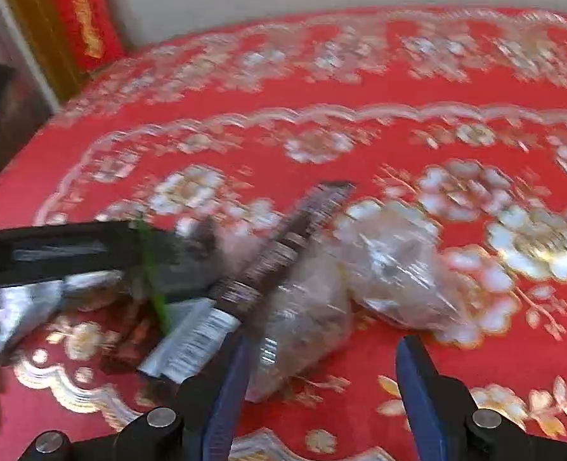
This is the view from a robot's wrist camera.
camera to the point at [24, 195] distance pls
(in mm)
398
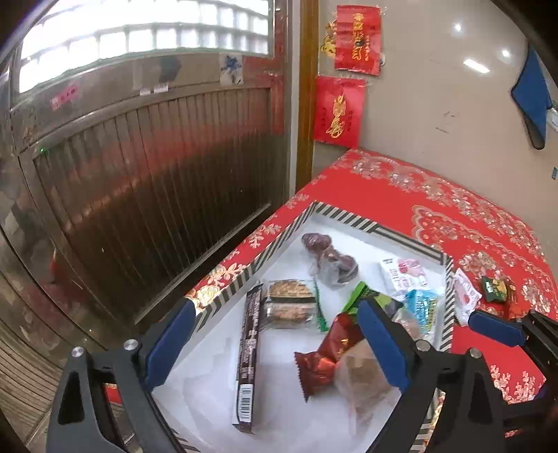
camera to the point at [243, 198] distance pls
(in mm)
630
